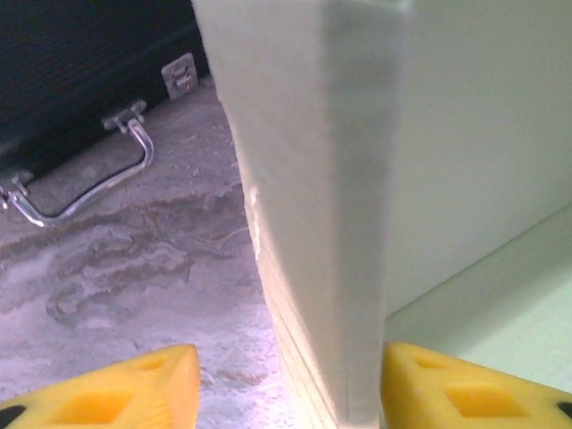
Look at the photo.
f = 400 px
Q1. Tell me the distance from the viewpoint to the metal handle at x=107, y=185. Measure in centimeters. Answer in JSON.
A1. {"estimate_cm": 30.3}

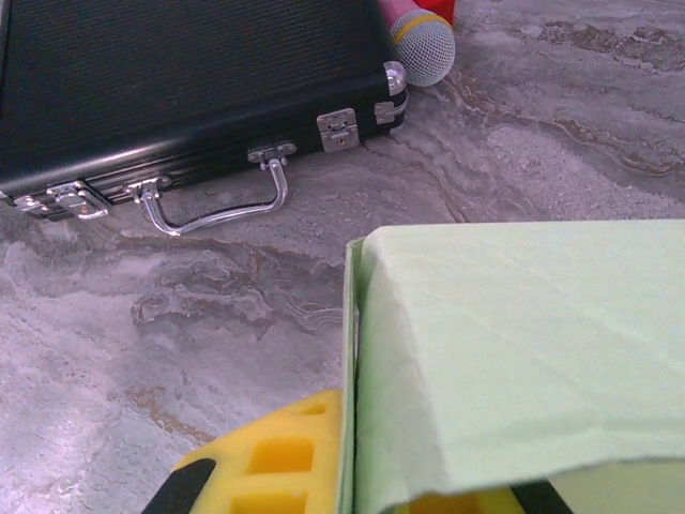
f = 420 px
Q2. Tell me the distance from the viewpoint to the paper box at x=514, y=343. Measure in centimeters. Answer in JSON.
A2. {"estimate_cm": 5.0}

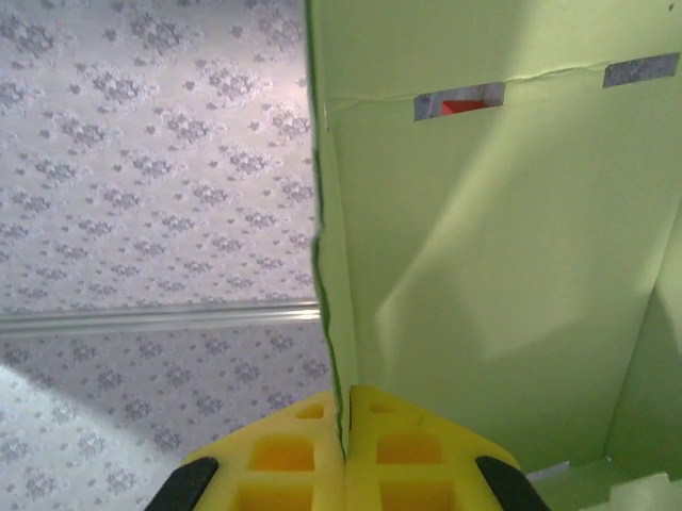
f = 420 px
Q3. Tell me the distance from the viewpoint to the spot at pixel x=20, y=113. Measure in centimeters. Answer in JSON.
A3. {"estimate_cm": 49.2}

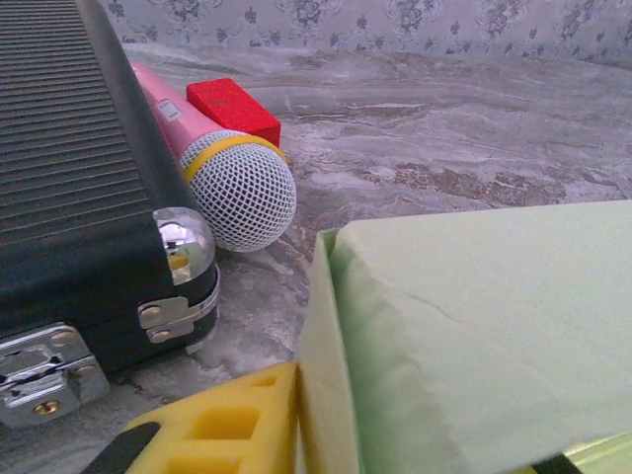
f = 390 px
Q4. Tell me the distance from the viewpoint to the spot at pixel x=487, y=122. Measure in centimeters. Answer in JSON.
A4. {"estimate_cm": 31.7}

